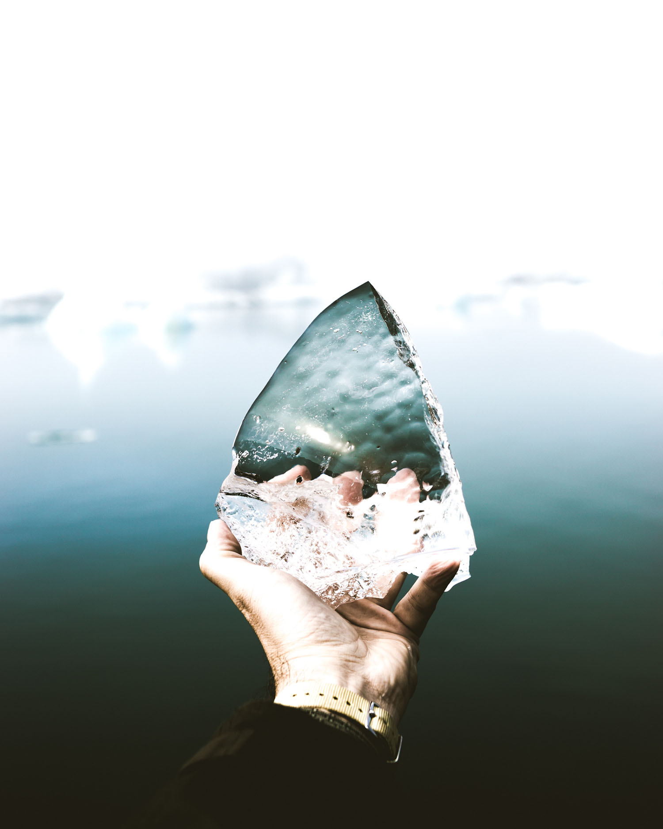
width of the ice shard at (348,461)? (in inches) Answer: 5.3 in
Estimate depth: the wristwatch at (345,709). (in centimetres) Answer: 35.5 cm
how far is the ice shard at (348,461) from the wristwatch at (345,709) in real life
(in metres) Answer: 0.147 m
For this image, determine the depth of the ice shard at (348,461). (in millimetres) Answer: 451 mm
